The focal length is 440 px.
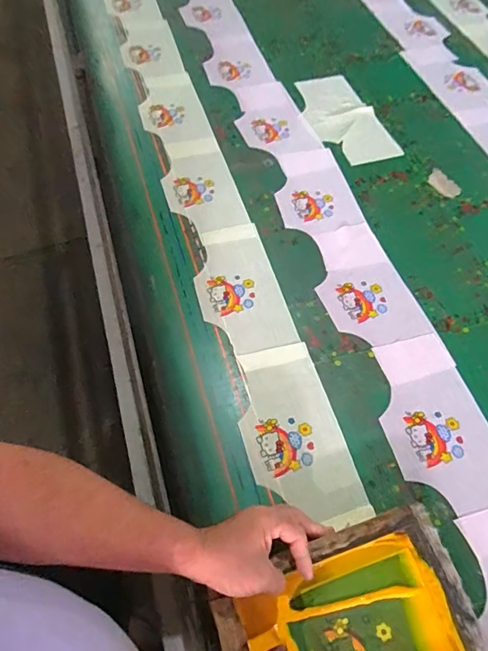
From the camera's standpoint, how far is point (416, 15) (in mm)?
1222

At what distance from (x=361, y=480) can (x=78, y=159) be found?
0.797 meters

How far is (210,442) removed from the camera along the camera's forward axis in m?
0.617

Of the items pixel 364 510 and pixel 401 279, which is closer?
pixel 364 510

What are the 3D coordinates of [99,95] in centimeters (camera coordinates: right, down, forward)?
(-31.1, -49.1, 96.3)

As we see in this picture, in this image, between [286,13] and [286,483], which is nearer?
[286,483]

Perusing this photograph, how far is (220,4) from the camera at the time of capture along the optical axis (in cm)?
116.0

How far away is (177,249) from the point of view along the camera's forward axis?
0.784 m

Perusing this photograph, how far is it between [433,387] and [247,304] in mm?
313

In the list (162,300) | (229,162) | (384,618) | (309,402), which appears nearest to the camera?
(384,618)

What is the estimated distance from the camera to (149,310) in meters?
0.725

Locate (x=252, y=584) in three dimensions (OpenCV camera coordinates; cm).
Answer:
(0.8, 26.9, 45.2)

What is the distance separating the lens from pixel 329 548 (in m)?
0.513

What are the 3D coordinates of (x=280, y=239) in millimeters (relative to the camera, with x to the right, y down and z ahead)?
(65, -153, 810)

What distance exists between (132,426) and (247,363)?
0.194 meters

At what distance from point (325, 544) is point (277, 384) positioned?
0.749ft

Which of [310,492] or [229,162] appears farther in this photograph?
[229,162]

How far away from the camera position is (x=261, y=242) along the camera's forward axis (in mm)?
807

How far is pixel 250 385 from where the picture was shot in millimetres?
658

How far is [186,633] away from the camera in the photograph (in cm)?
50.1

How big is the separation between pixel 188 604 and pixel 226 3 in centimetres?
132.5

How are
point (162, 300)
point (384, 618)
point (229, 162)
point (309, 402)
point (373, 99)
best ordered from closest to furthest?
1. point (384, 618)
2. point (309, 402)
3. point (162, 300)
4. point (229, 162)
5. point (373, 99)

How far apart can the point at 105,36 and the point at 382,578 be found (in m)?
1.261
